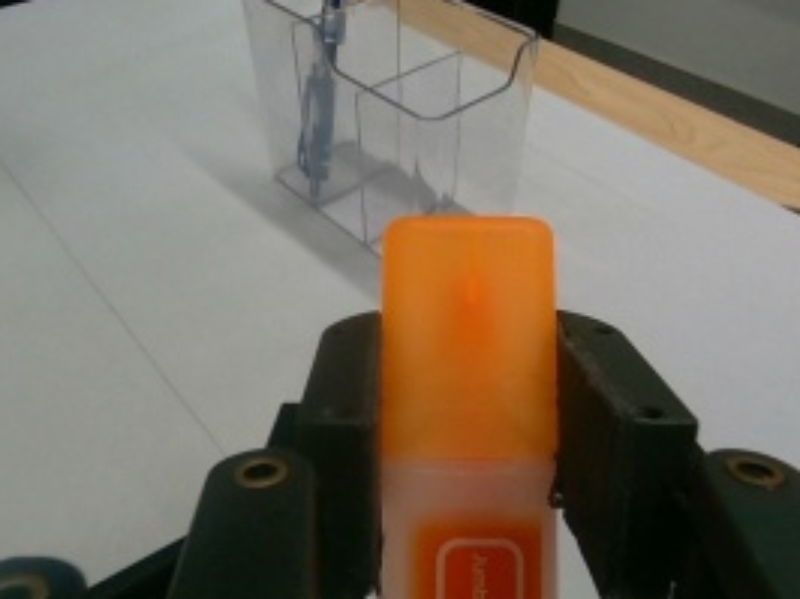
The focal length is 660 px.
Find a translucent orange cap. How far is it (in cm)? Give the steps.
Pixel: (467, 263)
Edges: (469, 218), (469, 459)
Apparent size = 459 - 218 = 241 px
Physical size ≈ 3.5 cm
Depth = focal length * physical size / apparent size = 660 * 3.5 / 241 = 9.6 cm
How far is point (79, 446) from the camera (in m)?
0.241
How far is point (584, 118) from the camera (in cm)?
40.3
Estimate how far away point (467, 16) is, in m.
0.271
